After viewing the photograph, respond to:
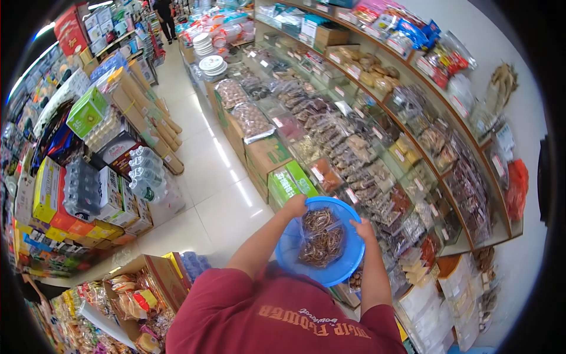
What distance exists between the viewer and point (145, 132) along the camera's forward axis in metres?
1.185

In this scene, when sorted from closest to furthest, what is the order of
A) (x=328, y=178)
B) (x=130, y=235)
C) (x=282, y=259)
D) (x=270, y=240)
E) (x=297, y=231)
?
(x=270, y=240)
(x=282, y=259)
(x=297, y=231)
(x=328, y=178)
(x=130, y=235)

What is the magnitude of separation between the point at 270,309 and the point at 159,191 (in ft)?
4.558

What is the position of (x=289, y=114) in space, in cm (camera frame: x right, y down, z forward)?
(9.5, -47.9, 122.5)

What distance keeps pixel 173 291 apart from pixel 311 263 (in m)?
0.631

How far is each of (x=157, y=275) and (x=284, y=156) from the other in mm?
962

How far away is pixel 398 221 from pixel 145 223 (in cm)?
207.2

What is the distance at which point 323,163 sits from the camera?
1.079 metres

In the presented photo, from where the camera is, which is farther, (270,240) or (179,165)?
(179,165)

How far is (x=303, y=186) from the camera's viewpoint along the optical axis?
1052 mm

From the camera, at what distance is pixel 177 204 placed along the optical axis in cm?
153.5

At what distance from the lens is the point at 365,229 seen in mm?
591

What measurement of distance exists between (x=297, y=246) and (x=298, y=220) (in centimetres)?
11.1

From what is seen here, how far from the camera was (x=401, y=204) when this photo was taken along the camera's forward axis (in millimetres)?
939

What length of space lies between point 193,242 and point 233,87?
164.2 cm

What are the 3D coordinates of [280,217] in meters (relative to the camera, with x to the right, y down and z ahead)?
(0.016, 0.114, 0.561)

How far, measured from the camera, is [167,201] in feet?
4.576

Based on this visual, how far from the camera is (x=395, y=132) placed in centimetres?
98.9

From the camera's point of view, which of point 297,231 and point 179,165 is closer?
point 297,231

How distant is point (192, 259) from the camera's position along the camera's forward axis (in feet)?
3.818

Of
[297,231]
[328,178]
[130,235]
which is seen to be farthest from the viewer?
[130,235]

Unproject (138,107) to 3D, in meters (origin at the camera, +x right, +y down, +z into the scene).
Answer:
(-1.125, -0.603, 1.073)

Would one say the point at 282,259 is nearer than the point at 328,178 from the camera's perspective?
Yes
